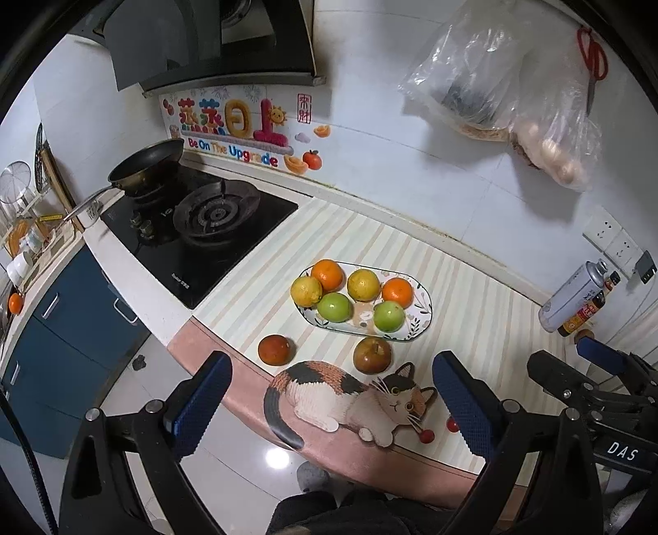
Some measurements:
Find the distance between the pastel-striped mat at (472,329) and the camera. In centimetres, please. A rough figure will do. 49
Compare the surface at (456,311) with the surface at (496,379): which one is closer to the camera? surface at (496,379)
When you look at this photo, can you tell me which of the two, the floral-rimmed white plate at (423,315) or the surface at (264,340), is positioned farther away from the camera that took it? floral-rimmed white plate at (423,315)
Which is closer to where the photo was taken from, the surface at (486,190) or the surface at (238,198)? surface at (486,190)
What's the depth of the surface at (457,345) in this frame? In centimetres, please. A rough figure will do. 46
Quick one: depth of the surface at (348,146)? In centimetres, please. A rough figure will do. 56
